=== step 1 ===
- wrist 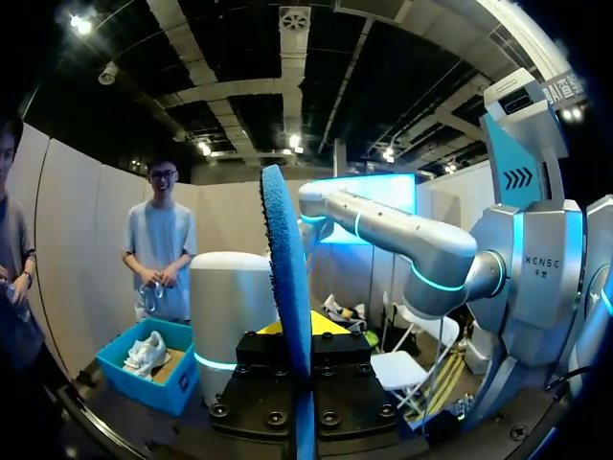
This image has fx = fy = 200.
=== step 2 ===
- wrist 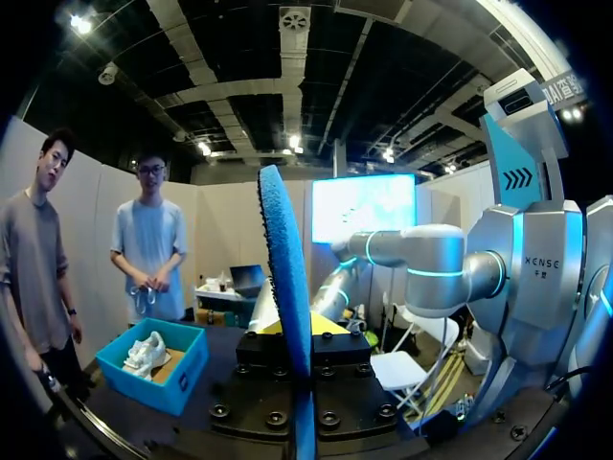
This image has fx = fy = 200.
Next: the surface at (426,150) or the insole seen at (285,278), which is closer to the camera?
insole seen at (285,278)
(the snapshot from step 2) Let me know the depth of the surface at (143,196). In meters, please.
0.83
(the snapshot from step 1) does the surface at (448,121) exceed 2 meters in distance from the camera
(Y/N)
Y
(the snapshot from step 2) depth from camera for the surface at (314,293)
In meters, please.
2.36
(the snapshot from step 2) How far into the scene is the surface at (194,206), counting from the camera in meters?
2.51
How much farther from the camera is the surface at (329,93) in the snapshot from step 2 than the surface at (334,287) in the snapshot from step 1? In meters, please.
1.34
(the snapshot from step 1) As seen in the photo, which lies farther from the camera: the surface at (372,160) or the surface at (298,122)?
surface at (372,160)
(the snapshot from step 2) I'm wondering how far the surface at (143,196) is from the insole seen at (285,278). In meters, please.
1.18
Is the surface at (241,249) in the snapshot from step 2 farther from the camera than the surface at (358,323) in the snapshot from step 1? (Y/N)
Y
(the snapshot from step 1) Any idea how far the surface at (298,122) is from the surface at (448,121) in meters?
3.86
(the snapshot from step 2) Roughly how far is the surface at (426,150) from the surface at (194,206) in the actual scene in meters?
6.11
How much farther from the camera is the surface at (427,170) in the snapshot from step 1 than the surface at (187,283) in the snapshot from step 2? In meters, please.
3.23
